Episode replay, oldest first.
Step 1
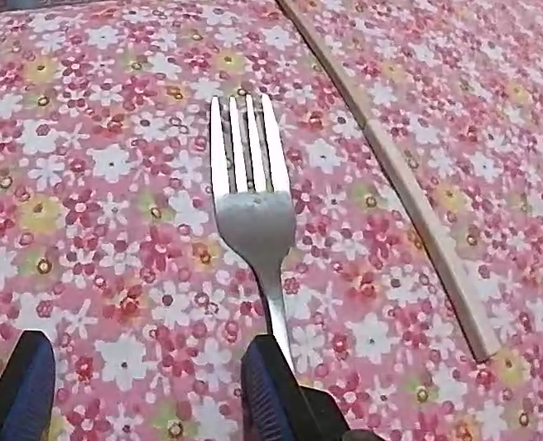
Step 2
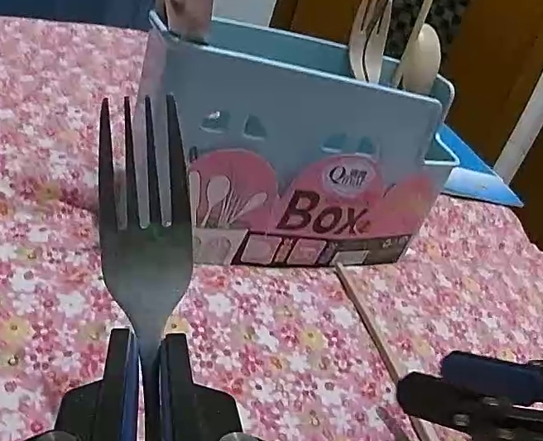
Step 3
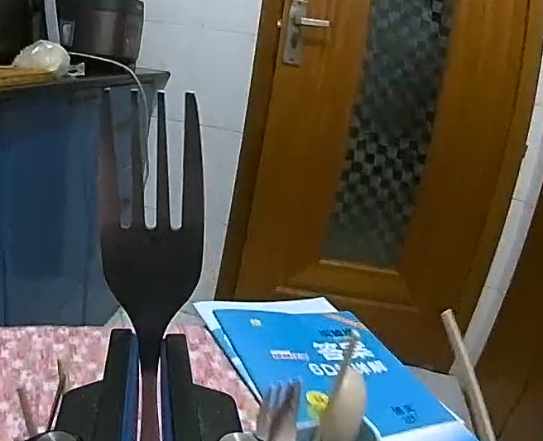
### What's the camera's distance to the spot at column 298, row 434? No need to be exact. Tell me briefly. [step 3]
Depth: 27 centimeters.

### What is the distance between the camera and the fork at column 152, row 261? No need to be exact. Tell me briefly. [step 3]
It's 13 centimeters away.

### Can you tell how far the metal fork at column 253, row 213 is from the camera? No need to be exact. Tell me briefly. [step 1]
Maybe 15 centimeters.

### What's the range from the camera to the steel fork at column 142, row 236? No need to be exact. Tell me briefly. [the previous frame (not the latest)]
Maybe 13 centimeters.

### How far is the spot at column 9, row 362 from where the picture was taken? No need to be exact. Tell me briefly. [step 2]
Around 17 centimeters.

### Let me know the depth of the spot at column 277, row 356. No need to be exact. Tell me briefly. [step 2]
It's 23 centimeters away.

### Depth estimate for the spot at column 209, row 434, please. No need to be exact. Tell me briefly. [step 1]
The camera is 11 centimeters from the spot at column 209, row 434.

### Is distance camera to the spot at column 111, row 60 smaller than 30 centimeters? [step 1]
Yes

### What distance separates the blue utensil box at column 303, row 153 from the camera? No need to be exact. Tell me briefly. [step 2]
24 centimeters from the camera.

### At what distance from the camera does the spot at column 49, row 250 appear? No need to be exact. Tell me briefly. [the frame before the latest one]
The camera is 23 centimeters from the spot at column 49, row 250.

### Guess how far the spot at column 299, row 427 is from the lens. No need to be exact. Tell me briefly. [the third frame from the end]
Looks like 8 centimeters.

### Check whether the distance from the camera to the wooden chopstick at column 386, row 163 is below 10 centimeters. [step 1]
No

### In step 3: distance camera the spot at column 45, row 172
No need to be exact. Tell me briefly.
The depth is 93 centimeters.

